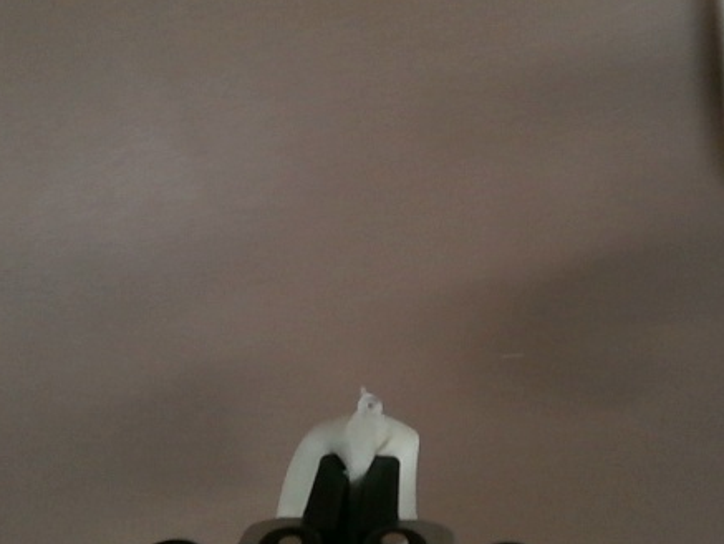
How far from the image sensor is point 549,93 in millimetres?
260

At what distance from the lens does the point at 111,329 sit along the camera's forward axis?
30.0 cm

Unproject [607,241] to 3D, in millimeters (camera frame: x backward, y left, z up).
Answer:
(-270, -105, 13)

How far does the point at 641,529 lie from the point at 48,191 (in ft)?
1.029

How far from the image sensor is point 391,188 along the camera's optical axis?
0.274m

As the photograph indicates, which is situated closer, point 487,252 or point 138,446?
point 487,252

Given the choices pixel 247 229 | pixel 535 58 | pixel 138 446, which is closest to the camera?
pixel 535 58

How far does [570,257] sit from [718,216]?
6.4 centimetres

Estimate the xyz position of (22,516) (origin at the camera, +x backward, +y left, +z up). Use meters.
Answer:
(-0.326, 0.169, -0.122)

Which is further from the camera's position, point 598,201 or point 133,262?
point 133,262

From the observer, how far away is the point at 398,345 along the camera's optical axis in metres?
0.289

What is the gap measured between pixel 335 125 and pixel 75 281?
0.452 ft

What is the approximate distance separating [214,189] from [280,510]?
0.155 metres

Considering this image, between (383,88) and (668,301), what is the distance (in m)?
0.153

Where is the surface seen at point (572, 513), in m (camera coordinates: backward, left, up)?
(-0.298, -0.100, -0.115)

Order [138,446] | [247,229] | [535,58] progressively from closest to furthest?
[535,58]
[247,229]
[138,446]

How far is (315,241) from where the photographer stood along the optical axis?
282 millimetres

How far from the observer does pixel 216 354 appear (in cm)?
29.8

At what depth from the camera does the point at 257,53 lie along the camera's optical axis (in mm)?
268

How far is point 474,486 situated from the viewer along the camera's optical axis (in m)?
0.300

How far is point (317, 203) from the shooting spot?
27.9 cm

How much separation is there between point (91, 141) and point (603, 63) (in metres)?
0.218

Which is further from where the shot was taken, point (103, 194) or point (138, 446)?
point (138, 446)
